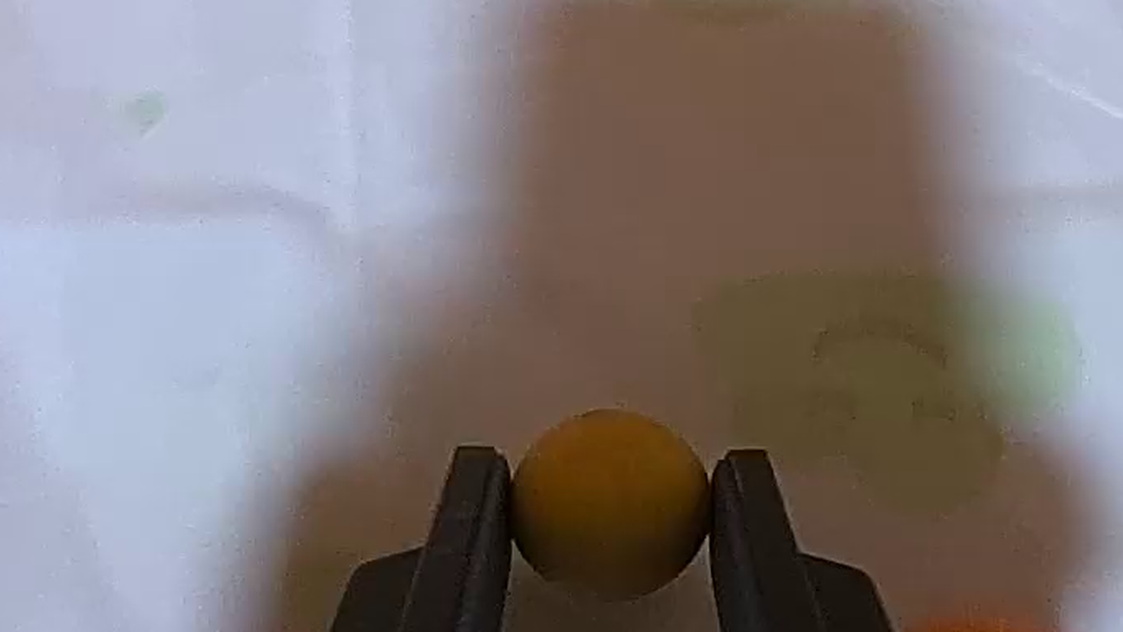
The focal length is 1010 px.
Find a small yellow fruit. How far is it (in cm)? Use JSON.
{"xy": [608, 486], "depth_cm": 11.2}
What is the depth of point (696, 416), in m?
0.15
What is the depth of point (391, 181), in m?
0.16
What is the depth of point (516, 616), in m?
0.13
